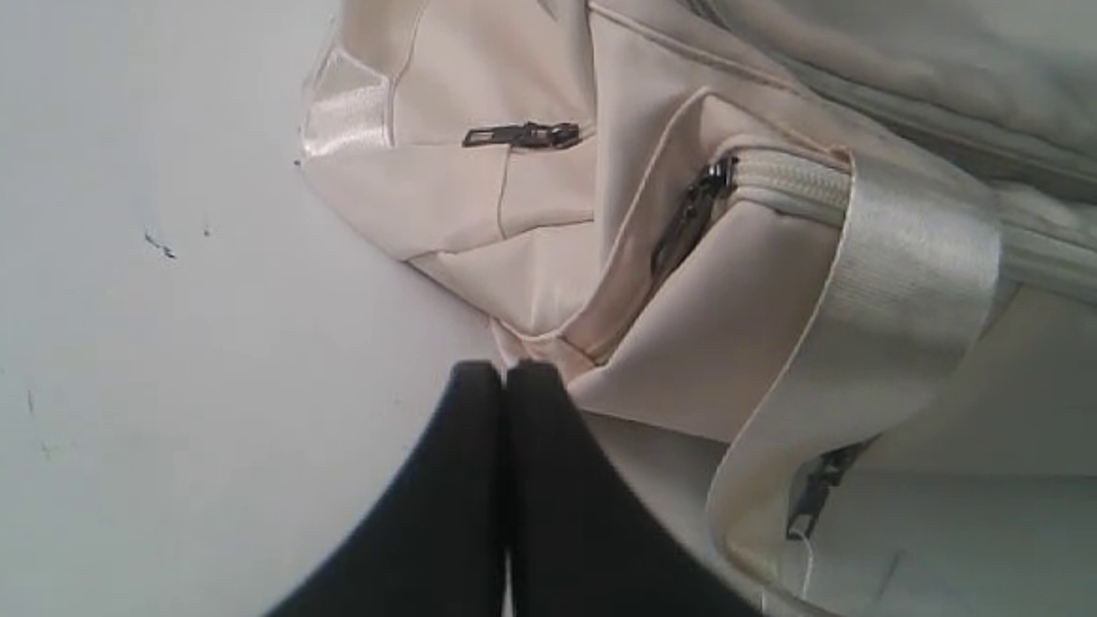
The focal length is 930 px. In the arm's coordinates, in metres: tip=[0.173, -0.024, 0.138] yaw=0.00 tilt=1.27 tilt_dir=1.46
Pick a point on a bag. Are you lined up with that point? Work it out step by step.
Bag: pixel (725, 105)
Going straight down, the gripper lands: below the picture
Gap right in the picture: about 0.060 m
Gap up in the picture: about 0.112 m
Picture right, in the arm's axes = (cos(yaw), sin(yaw)) = (cos(0.00), sin(0.00)) = (1.000, 0.000)
Picture up, in the arm's axes = (-sin(yaw), cos(yaw)) = (0.000, 1.000)
Move = gap right * picture right + gap up * picture up = 0.060 * (1.000, 0.000) + 0.112 * (0.000, 1.000) = (0.060, 0.112) m
Goal = tip + move = (0.173, -0.024) + (0.060, 0.112) = (0.233, 0.088) m
Distance to move = sqrt(0.060^2 + 0.112^2) = 0.127 m
Lined up (within 0.02 m)? 0.127 >= 0.02, so no
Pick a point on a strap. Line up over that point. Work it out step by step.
Strap: pixel (910, 290)
Going straight down, the gripper lands: below the picture
Gap right in the picture: about 0.105 m
Gap up in the picture: about 0.076 m
Picture right, in the arm's axes = (cos(yaw), sin(yaw)) = (cos(0.00), sin(0.00)) = (1.000, 0.000)
Picture up, in the arm's axes = (-sin(yaw), cos(yaw)) = (0.000, 1.000)
Move = gap right * picture right + gap up * picture up = 0.105 * (1.000, 0.000) + 0.076 * (0.000, 1.000) = (0.105, 0.076) m
Goal = tip + move = (0.173, -0.024) + (0.105, 0.076) = (0.278, 0.052) m
Distance to move = sqrt(0.105^2 + 0.076^2) = 0.130 m
Lined up before moving (within 0.02 m)? 0.130 >= 0.02, so no
